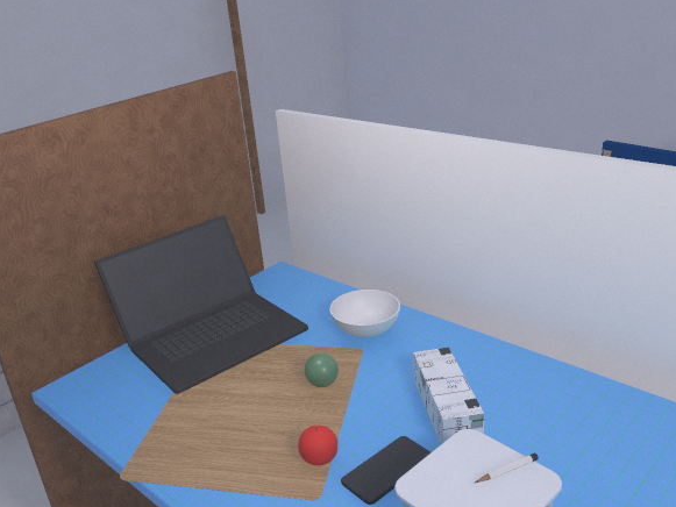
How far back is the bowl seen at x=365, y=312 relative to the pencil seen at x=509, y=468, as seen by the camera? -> 2.0 feet
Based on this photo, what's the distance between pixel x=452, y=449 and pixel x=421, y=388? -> 0.9 feet
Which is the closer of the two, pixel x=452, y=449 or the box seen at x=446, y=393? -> pixel x=452, y=449
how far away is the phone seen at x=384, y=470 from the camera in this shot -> 3.8 feet
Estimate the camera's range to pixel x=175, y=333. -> 5.2 feet
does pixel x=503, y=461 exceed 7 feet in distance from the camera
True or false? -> false
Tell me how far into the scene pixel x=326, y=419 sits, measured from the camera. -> 4.2 feet
